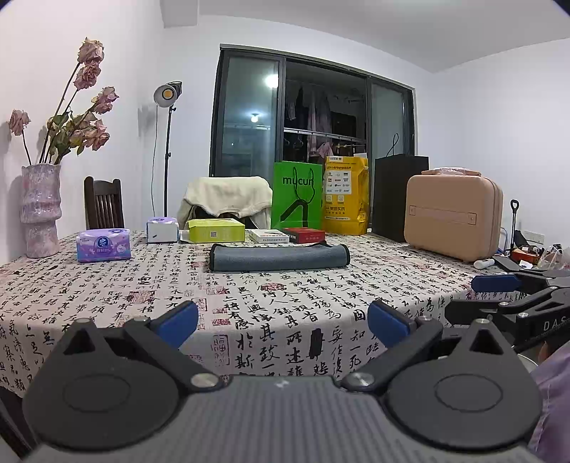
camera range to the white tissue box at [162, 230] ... 28.9 inches.
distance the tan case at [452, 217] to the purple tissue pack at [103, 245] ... 34.9 inches.
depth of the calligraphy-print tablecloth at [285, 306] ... 14.3 inches.
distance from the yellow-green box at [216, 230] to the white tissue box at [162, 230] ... 6.5 inches.
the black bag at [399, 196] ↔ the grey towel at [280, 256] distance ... 23.7 inches.
